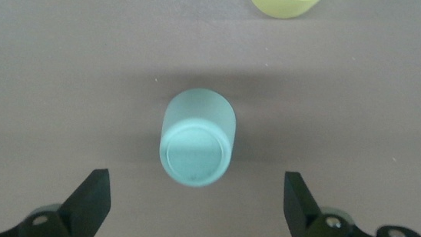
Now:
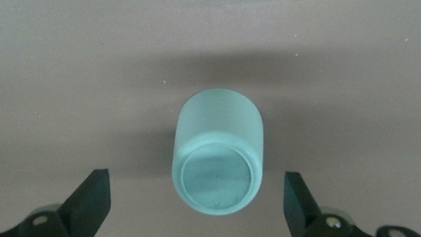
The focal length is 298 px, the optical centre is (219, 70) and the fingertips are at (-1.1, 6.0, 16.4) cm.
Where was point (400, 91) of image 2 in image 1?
[349, 100]
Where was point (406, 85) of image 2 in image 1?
[354, 95]
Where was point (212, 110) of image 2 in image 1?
[194, 103]
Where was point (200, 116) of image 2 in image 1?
[183, 107]
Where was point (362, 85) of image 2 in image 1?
[318, 93]
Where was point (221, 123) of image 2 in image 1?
[200, 113]
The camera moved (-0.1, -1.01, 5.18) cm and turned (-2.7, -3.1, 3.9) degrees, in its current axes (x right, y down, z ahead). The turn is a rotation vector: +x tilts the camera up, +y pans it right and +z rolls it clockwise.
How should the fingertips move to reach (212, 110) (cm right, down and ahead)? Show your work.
In image 1: (194, 103)
Lens distortion: small
Without the rotation = (194, 103) rotated by (2.7, 3.1, -3.9) degrees = (212, 90)
Disparity in y = 90 - 110 = -20 px
Pixels from centre = 90 - 70 = 20 px
Depth = (focal length * move down - pixels from centre * move ahead) / disparity = (298 * (-1.01) - 20 * 5.18) / (-20) = (-300.98 - 103.6) / (-20) = -404.58 / (-20) = 20.2 cm
Right of the camera = (x - centre x) * depth / focal length = (212 - 219) * 20.2 / 298 = -0.5 cm
Down from the camera = (y - centre y) * depth / focal length = (110 - 70) * 20.2 / 298 = 2.7 cm
Offset = (right, down, depth) - fingertips = (-0.5, 2.7, 20.2) - (-1.1, 6.0, 16.4) = (0.6, -3.3, 3.8) cm
If I closed now, would that point be between the fingertips? no
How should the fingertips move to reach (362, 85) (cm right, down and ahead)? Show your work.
In image 1: (318, 93)
Lens distortion: small
Without the rotation = (318, 93) rotated by (2.7, 3.1, -3.9) degrees = (337, 72)
Disparity in x = 337 - 362 = -25 px
Pixels from centre = 337 - 219 = 118 px
Depth = (focal length * move right - pixels from centre * move ahead) / disparity = (298 * (-0.1) - 118 * 5.18) / (-25) = (-29.8 - 611.24) / (-25) = -641.04 / (-25) = 25.6 cm
Right of the camera = (x - centre x) * depth / focal length = (362 - 219) * 25.6 / 298 = 12.3 cm
Down from the camera = (y - centre y) * depth / focal length = (85 - 70) * 25.6 / 298 = 1.3 cm
Offset = (right, down, depth) - fingertips = (12.3, 1.3, 25.6) - (-1.1, 6.0, 16.4) = (13.4, -4.7, 9.2) cm
If I closed now, would that point be between the fingertips? no
